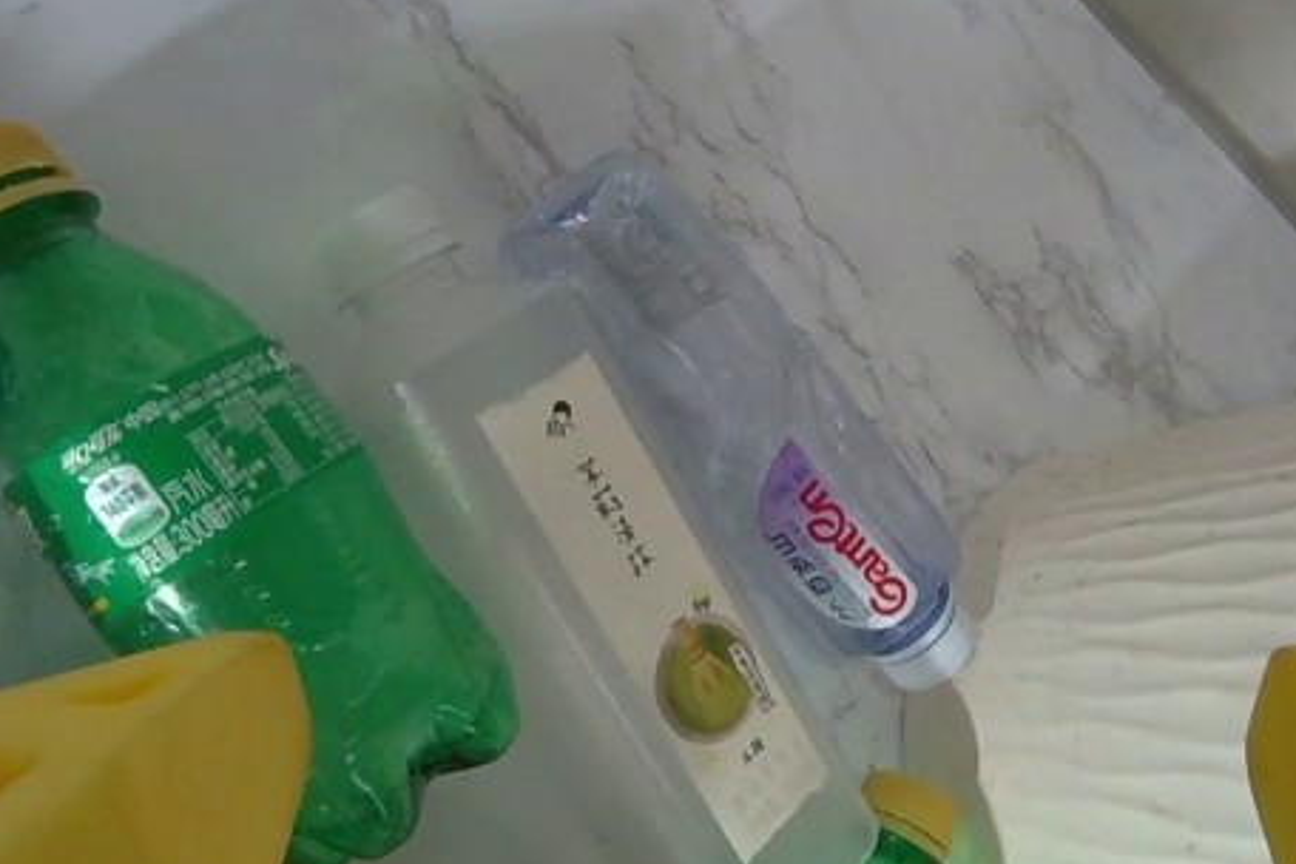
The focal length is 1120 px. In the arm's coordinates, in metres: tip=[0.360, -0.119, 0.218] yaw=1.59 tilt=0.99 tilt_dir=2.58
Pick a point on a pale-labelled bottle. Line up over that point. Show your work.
Pale-labelled bottle: pixel (615, 640)
Where the gripper would land: (205, 655)
Offset right in the image ≈ 0.072 m
Offset up in the image ≈ 0.005 m
Image right, in the arm's axes = (cos(yaw), sin(yaw)) = (cos(1.59), sin(1.59)) = (-0.019, 1.000)
Image up, in the arm's axes = (-sin(yaw), cos(yaw)) = (-1.000, -0.019)
Move = offset right × image right + offset up × image up = 0.072 × (-0.019, 1.000) + 0.005 × (-1.000, -0.019) = (-0.006, 0.072) m
Goal = tip + move = (0.360, -0.119) + (-0.006, 0.072) = (0.354, -0.047) m
Length of the move = √((-0.006)² + 0.072²) = 0.072 m
Lined up before the move (within 0.02 m)? 0.072 ≥ 0.02, so no
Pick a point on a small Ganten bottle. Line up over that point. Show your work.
Small Ganten bottle: pixel (771, 441)
Where the gripper would land: (205, 655)
Offset right in the image ≈ 0.122 m
Offset up in the image ≈ 0.057 m
Image right, in the arm's axes = (cos(yaw), sin(yaw)) = (cos(1.59), sin(1.59)) = (-0.019, 1.000)
Image up, in the arm's axes = (-sin(yaw), cos(yaw)) = (-1.000, -0.019)
Move = offset right × image right + offset up × image up = 0.122 × (-0.019, 1.000) + 0.057 × (-1.000, -0.019) = (-0.059, 0.121) m
Goal = tip + move = (0.360, -0.119) + (-0.059, 0.121) = (0.301, 0.002) m
Length of the move = √((-0.059)² + 0.121²) = 0.135 m
Lined up before the move (within 0.02 m)? 0.135 ≥ 0.02, so no
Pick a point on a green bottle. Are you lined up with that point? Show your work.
Green bottle: pixel (231, 527)
Where the gripper would land: (205, 655)
Offset right in the image ≈ -0.012 m (as if seen from straight overhead; perspective puts the point's pixel right of the landing spot)
Offset up in the image ≈ 0.023 m
Image right, in the arm's axes = (cos(yaw), sin(yaw)) = (cos(1.59), sin(1.59)) = (-0.019, 1.000)
Image up, in the arm's axes = (-sin(yaw), cos(yaw)) = (-1.000, -0.019)
Move = offset right × image right + offset up × image up = -0.012 × (-0.019, 1.000) + 0.023 × (-1.000, -0.019) = (-0.023, -0.012) m
Goal = tip + move = (0.360, -0.119) + (-0.023, -0.012) = (0.337, -0.131) m
Length of the move = √((-0.023)² + (-0.012)²) = 0.026 m
Lined up (within 0.02 m)? 0.026 ≥ 0.02, so no
